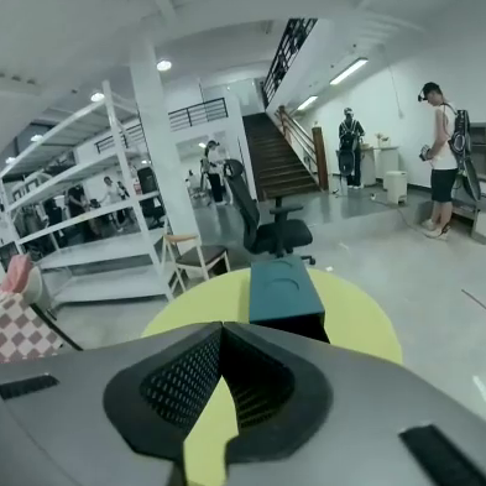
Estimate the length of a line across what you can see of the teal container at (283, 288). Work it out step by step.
Real size ≈ 14.9 cm
Edges: (250, 296), (320, 299)
Size in pixels = √((320 - 250)² + (299 - 296)²) = 70 px
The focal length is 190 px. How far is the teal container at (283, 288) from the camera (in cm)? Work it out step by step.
Depth = focal length × real size / size in pixels = 190 × 14.9 / 70 = 40.4 cm
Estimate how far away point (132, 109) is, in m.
1.493
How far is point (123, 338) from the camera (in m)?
1.303
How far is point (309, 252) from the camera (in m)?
1.916
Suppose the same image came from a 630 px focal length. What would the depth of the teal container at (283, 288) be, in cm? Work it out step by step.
Depth = focal length × real size / size in pixels = 630 × 14.9 / 70 = 134.1 cm
